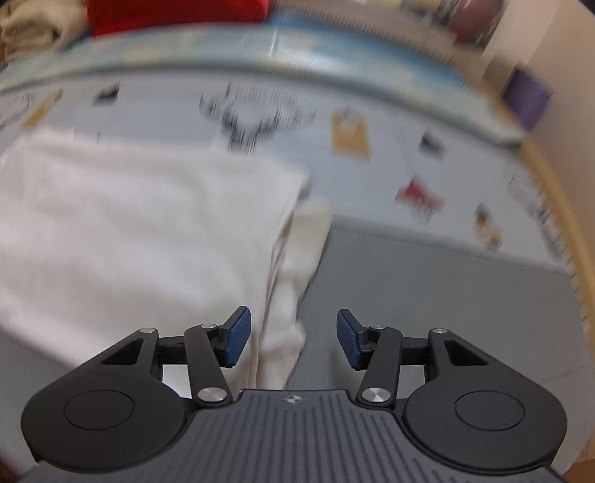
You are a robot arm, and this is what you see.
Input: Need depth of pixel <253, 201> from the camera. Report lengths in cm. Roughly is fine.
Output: The depth is 29 centimetres.
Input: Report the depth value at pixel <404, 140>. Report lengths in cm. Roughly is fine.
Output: Looks like 43 centimetres.
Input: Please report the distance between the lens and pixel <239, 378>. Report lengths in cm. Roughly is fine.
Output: Depth: 19 centimetres.
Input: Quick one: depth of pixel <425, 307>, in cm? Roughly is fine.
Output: Roughly 26 centimetres.
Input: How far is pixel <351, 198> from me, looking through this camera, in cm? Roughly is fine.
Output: Approximately 33 centimetres.
